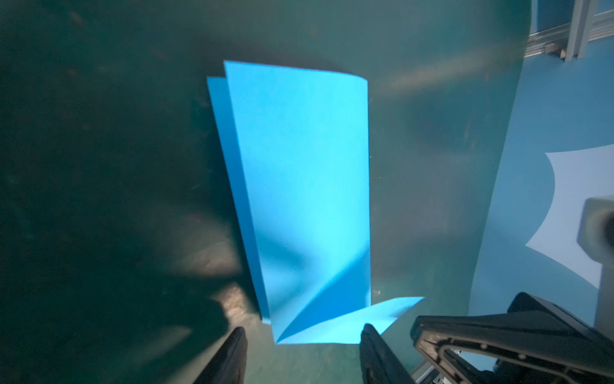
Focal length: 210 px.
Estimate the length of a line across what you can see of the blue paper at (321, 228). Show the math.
Actual span ≈ 15.5 cm
Edges: (280, 67), (351, 343)
Span in the image = √((351 - 280)² + (343 - 67)²) = 285 px
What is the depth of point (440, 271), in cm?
32.4
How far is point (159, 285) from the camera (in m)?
0.079
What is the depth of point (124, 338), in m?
0.074
